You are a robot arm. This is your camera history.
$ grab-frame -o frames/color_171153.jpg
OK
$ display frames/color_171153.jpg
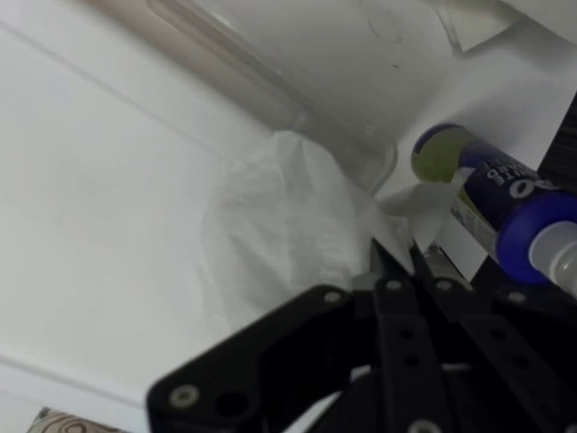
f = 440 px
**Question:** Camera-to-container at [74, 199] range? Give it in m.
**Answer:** approximately 0.209 meters

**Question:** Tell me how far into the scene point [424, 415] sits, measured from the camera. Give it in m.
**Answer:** approximately 0.071 meters

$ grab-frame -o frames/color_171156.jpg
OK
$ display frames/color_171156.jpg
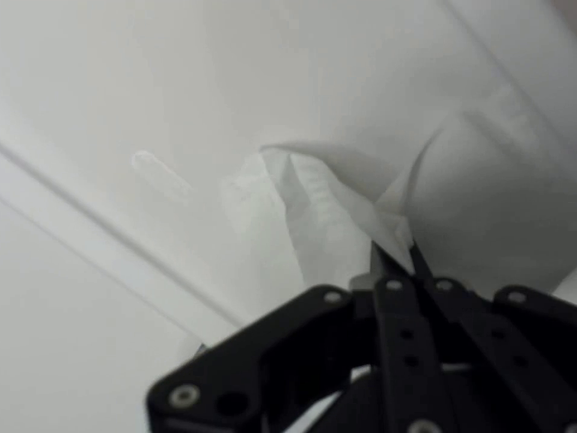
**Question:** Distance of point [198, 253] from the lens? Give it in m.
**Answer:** approximately 0.213 meters

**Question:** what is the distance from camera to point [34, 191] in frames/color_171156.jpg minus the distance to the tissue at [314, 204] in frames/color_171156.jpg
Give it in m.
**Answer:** approximately 0.033 meters

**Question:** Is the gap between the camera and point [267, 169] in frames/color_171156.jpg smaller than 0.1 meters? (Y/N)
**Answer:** N

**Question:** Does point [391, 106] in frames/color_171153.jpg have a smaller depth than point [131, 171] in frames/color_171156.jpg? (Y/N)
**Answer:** N

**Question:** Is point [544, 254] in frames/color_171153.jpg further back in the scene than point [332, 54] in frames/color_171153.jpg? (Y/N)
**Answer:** N

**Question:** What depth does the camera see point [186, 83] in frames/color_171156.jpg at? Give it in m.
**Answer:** approximately 0.175 meters

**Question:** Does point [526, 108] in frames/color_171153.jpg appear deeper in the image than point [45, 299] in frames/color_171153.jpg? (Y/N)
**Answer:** Y

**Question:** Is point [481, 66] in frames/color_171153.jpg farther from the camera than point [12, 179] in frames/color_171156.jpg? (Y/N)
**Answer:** Y

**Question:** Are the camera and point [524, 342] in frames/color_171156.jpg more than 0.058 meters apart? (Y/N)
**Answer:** Y

